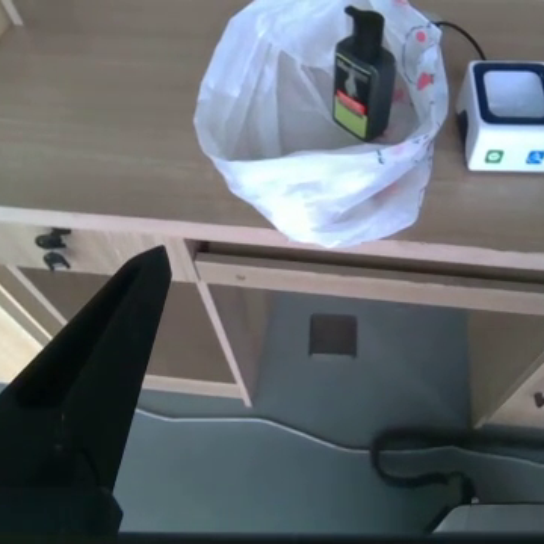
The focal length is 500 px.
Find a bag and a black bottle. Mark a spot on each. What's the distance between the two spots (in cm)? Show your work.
Bag: at (334, 188), depth ~ 45.6 cm
Black bottle: at (364, 61), depth ~ 49.5 cm
Difference in the image plane ~ 14.0 cm
Depth difference = 49.5 - 45.6 = 3.9 cm
Straight-line distance = sqrt(difference in the image plane**2 + depth difference**2) = sqrt(14.0**2 + 3.9**2) = 14.5 cm
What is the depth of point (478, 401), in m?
1.07
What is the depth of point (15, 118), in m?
0.59
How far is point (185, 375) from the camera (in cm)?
104.1
